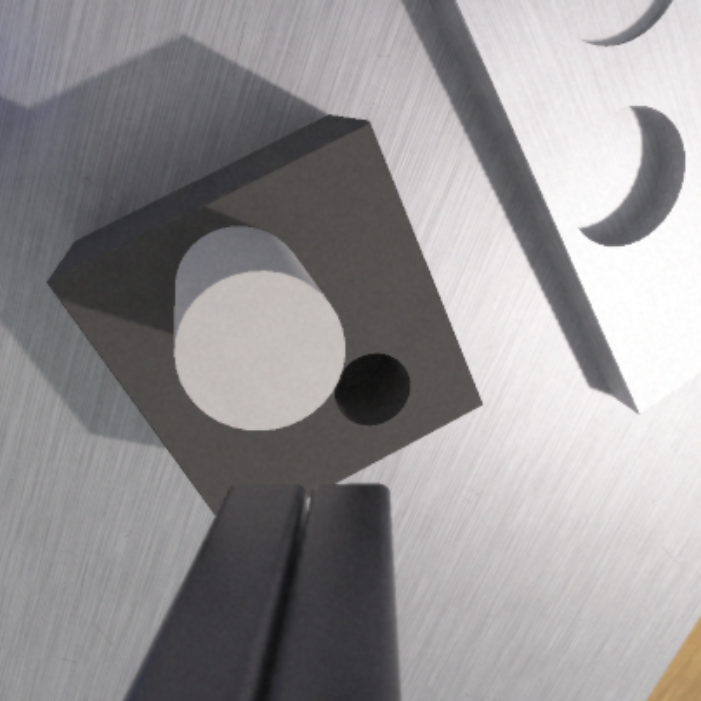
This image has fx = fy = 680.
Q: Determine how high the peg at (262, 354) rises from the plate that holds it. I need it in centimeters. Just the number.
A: 4.5
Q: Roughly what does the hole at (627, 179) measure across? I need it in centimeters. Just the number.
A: 4.2
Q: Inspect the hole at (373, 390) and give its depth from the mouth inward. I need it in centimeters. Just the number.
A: 2.9
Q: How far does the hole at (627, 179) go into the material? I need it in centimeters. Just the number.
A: 1.2
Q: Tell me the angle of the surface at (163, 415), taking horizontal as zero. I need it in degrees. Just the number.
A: 0
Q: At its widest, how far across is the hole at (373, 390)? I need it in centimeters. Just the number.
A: 2.1
